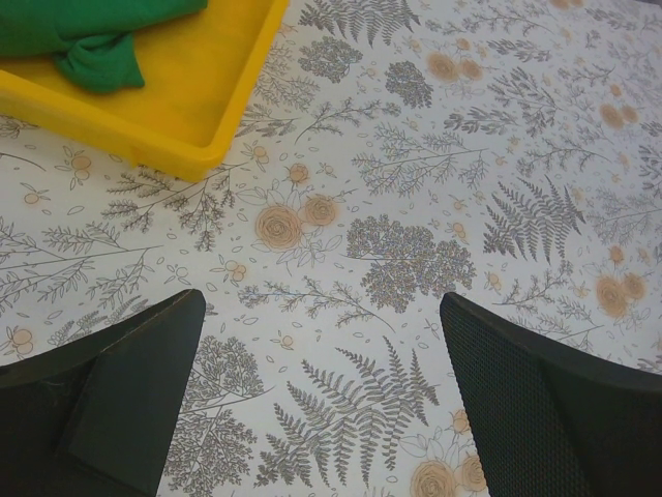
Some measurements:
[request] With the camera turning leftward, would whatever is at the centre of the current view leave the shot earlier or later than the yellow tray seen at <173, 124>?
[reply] earlier
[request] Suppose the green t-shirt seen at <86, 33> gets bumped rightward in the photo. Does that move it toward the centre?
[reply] yes
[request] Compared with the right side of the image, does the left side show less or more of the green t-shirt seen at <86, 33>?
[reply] more
